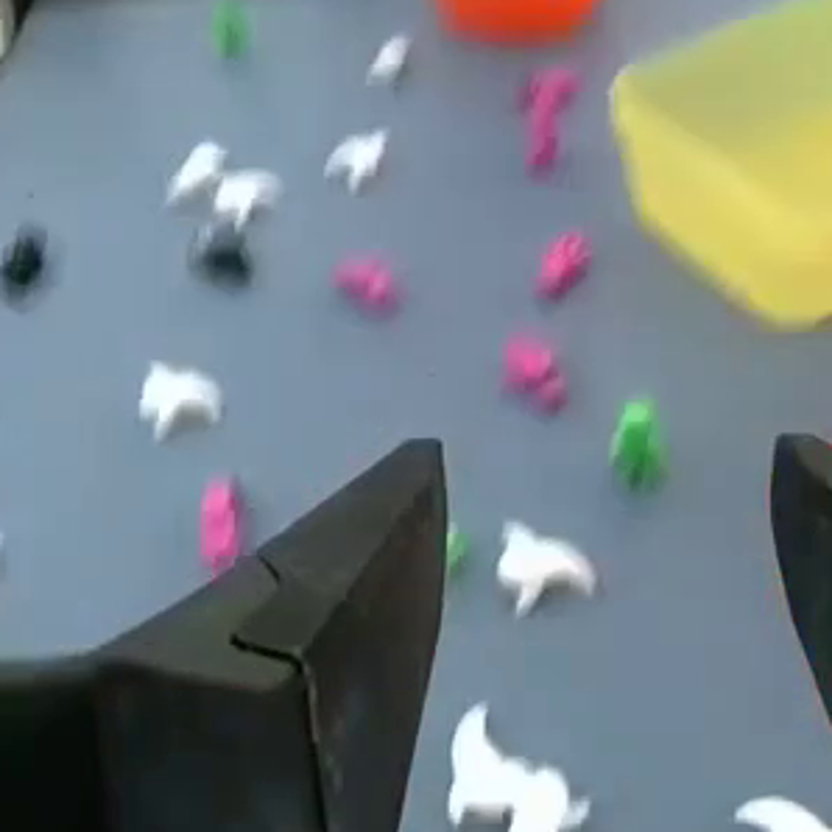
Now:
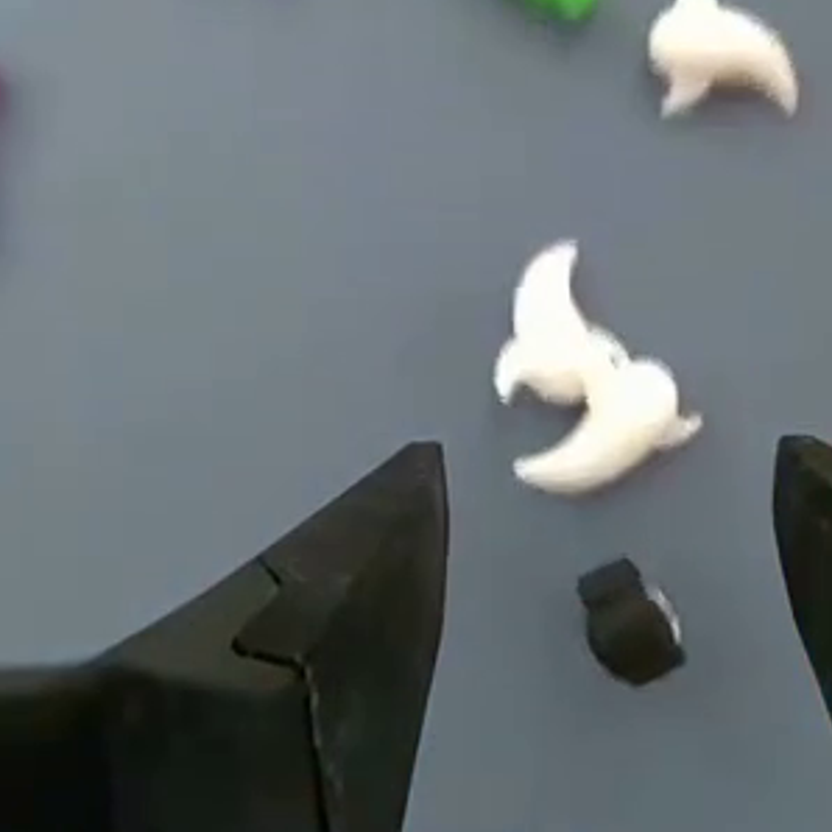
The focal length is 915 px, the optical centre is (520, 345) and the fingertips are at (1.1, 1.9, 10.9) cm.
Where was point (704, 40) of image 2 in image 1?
[531, 564]
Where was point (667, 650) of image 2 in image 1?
out of view
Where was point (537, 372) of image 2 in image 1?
[475, 802]
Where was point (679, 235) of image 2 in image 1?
[546, 685]
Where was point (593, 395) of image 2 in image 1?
[514, 808]
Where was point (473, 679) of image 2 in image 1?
out of view
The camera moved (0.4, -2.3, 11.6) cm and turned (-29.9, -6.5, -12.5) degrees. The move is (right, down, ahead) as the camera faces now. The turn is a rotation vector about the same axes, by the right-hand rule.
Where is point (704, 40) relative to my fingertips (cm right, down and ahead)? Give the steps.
Same point in image 1: (531, 564)
Lens distortion: small
With the camera's turn undone = (531, 564) rotated by (29.9, 6.5, 12.5) degrees = (643, 87)
Parallax in x = 643 - 704 = -61 px
Pixels from centre = 643 - 520 = 123 px
Depth = (focal length * move right - pixels from centre * move ahead) / parallax = (915 * 0.4 - 123 * 11.6) / (-61) = (366 - 1426.8) / (-61) = -1060.8 / (-61) = 17.4 cm
Right of the camera = (x - centre x) * depth / focal length = (704 - 520) * 17.4 / 915 = 3.5 cm
Down from the camera = (y - centre y) * depth / focal length = (40 - 345) * 17.4 / 915 = -5.8 cm
Offset = (right, down, depth) - fingertips = (3.5, -5.8, 17.4) - (1.1, 1.9, 10.9) = (2.4, -7.7, 6.5) cm
Between the fingers? no
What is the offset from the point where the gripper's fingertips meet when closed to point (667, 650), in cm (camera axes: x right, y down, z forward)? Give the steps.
Same point in image 1: out of view, so can't triangulate
Depth by eye: about 15.2 cm
Right of the camera = (x - centre x) * depth / focal length = (667 - 520) * 15.2 / 915 = 2.4 cm
Down from the camera = (y - centre y) * depth / focal length = (650 - 345) * 15.2 / 915 = 5.1 cm
Offset = (right, down, depth) - fingertips = (2.4, 5.1, 15.2) - (1.1, 1.9, 10.9) = (1.3, 3.2, 4.3) cm
Between the fingers? no
